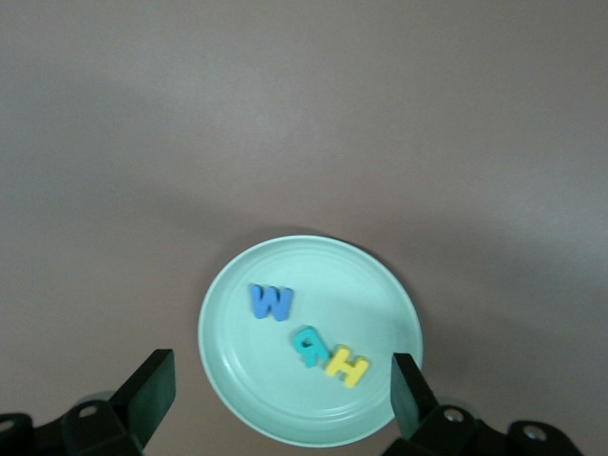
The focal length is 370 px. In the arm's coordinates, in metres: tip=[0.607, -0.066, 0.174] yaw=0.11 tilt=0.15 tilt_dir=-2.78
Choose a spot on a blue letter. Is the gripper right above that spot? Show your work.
Blue letter: pixel (275, 299)
Going straight down, the gripper lands at: (323, 276)
Offset right in the picture ≈ -0.044 m
Offset up in the picture ≈ -0.021 m
Picture right, in the arm's axes = (cos(yaw), sin(yaw)) = (cos(0.11), sin(0.11)) = (0.994, 0.110)
Picture up, in the arm's axes = (-sin(yaw), cos(yaw)) = (-0.110, 0.994)
Move = offset right · picture right + offset up · picture up = -0.044 · (0.994, 0.110) + (-0.021) · (-0.110, 0.994) = (-0.041, -0.026) m
New position = tip + move = (0.607, -0.066) + (-0.041, -0.026) = (0.566, -0.092) m
Length of the move = √((-0.041)² + (-0.026)²) = 0.049 m
Lined up (within 0.02 m)? 0.049 ≥ 0.02, so no
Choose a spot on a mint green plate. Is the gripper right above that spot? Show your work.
Mint green plate: pixel (347, 296)
Going straight down, the gripper lands at: (323, 276)
Offset right in the picture ≈ 0.021 m
Offset up in the picture ≈ -0.019 m
Picture right, in the arm's axes = (cos(yaw), sin(yaw)) = (cos(0.11), sin(0.11)) = (0.994, 0.110)
Picture up, in the arm's axes = (-sin(yaw), cos(yaw)) = (-0.110, 0.994)
Move = offset right · picture right + offset up · picture up = 0.021 · (0.994, 0.110) + (-0.019) · (-0.110, 0.994) = (0.023, -0.017) m
New position = tip + move = (0.607, -0.066) + (0.023, -0.017) = (0.630, -0.083) m
Length of the move = √(0.023² + (-0.017)²) = 0.029 m
Lined up (within 0.02 m)? 0.029 ≥ 0.02, so no
